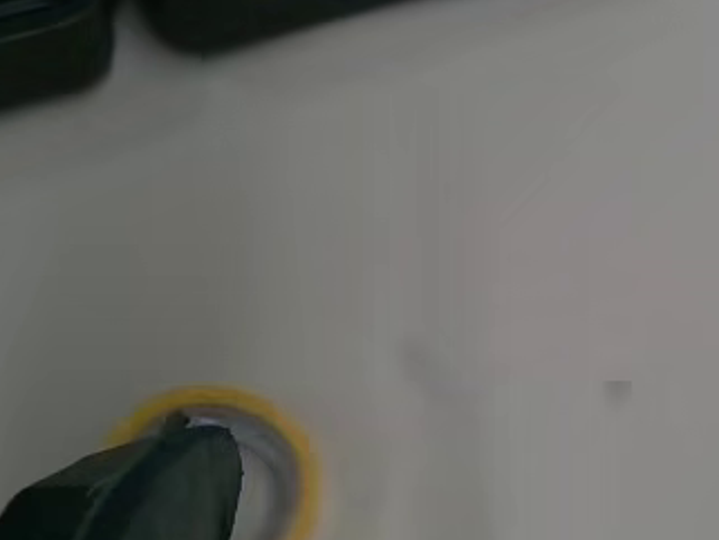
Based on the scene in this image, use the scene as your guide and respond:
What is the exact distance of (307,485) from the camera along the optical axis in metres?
0.191

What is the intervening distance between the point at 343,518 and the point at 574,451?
0.057m

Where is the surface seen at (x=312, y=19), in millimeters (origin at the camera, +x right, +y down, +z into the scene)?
(-12, -70, 259)

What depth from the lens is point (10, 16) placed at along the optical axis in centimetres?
22.4

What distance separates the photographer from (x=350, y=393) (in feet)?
0.682

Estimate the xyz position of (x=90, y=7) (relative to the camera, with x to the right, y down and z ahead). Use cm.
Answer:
(-6.2, -6.1, 22.2)

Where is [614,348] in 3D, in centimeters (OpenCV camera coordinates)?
(6.5, 2.0, 21.6)

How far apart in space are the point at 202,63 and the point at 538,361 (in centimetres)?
12.3

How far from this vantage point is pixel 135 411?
200 mm

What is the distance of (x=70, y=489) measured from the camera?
0.075m

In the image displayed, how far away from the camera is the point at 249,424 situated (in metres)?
0.198

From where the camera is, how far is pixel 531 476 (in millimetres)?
200

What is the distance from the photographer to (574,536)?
0.633ft

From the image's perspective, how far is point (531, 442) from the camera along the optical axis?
20.4 cm
